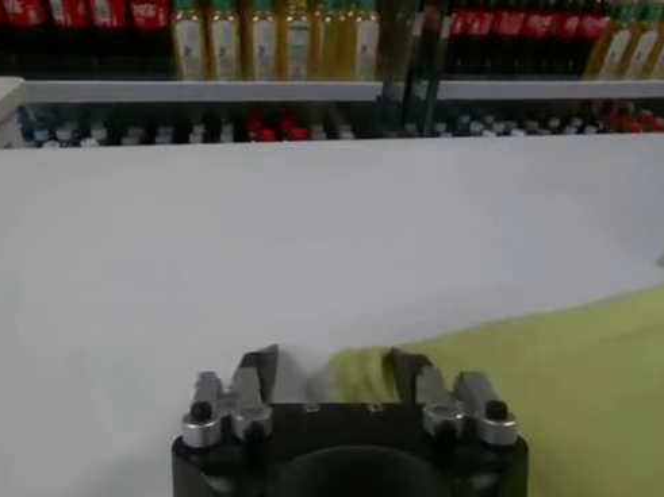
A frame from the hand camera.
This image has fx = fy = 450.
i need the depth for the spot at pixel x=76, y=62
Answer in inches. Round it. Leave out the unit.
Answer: 32
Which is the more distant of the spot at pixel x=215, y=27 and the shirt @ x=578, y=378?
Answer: spot at pixel x=215, y=27
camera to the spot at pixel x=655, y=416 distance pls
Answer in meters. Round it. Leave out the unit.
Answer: 0.22
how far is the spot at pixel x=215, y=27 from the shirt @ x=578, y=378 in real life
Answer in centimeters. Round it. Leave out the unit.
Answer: 86
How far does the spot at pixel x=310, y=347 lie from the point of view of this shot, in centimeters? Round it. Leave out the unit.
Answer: 24
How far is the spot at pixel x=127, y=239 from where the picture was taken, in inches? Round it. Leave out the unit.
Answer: 12
